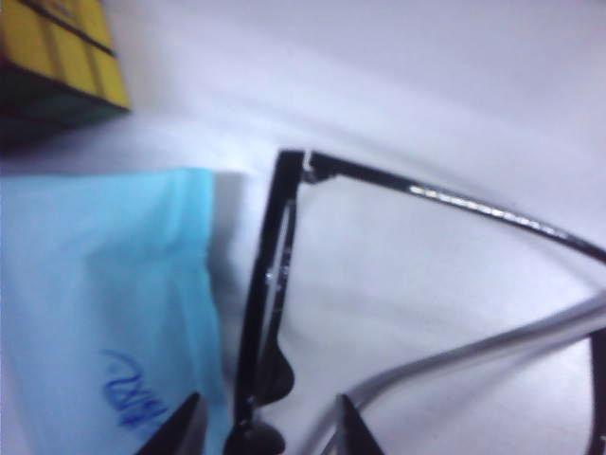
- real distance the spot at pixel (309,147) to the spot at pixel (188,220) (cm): 4.6
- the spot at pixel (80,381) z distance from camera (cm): 10.9
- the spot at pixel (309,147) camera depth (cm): 14.0
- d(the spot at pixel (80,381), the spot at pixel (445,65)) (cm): 13.7
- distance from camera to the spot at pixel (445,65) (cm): 13.5
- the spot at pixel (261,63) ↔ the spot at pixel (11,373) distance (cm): 11.4
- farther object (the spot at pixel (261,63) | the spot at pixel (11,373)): spot at pixel (261,63)
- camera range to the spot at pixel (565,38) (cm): 13.3
